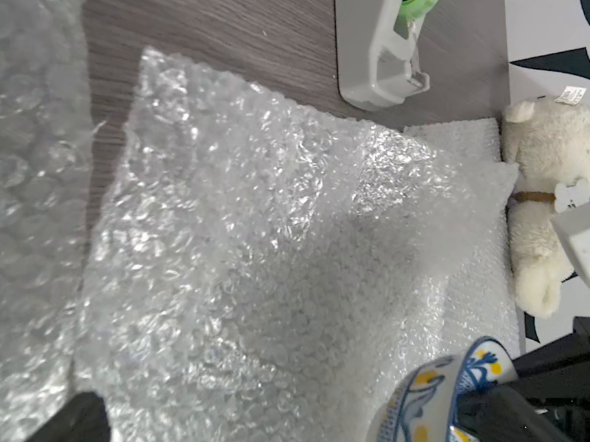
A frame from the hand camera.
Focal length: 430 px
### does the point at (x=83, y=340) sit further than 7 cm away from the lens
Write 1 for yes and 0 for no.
1

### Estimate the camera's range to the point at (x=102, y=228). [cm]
14.6 cm

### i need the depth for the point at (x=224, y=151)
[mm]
193 mm

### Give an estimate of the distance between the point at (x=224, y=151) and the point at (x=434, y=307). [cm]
26.8 cm

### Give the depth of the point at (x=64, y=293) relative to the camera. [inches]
5.4 in

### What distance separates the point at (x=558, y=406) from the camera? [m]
0.224 m

